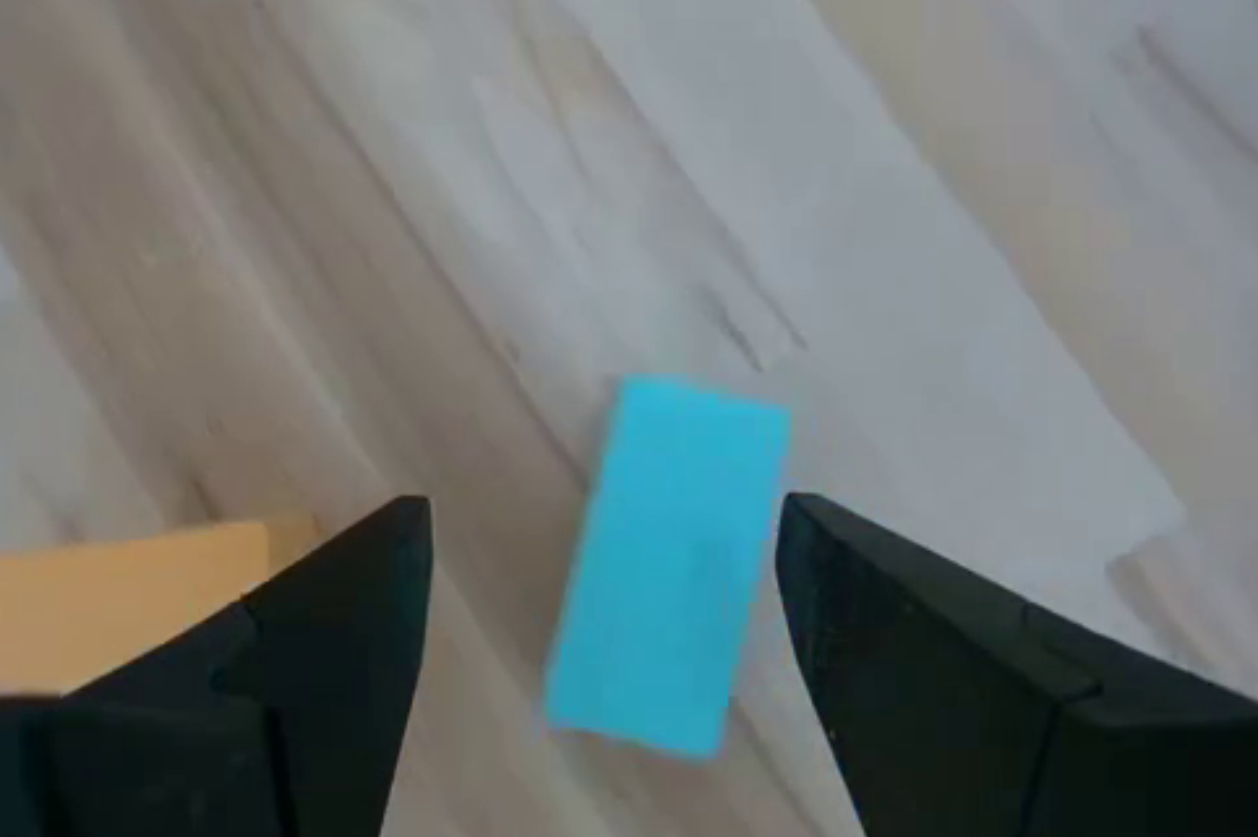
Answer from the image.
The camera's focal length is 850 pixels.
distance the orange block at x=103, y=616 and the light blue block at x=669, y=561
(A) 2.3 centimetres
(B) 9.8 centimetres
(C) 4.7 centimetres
(B)

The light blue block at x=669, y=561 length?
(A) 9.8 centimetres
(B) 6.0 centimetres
(B)

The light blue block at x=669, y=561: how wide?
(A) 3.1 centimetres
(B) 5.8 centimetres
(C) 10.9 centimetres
(A)

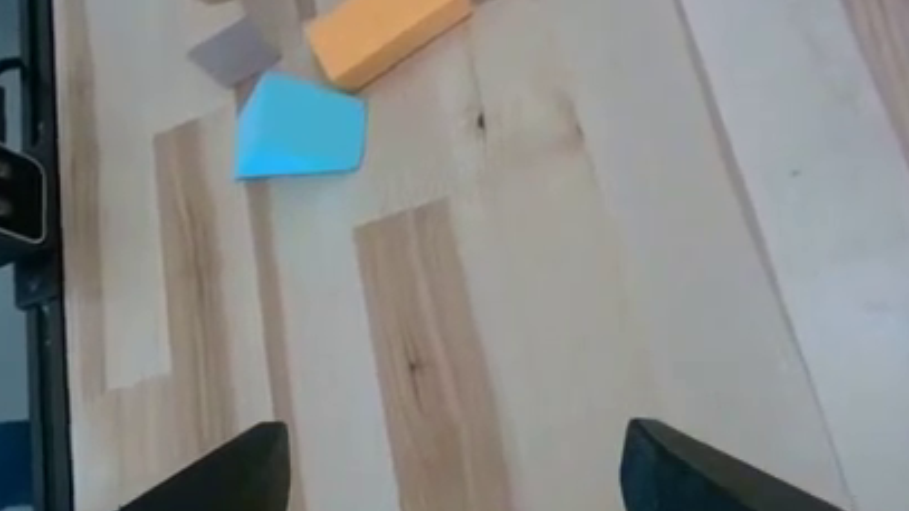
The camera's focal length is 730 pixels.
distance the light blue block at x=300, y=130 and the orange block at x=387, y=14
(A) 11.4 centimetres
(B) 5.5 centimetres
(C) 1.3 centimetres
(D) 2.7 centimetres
(B)

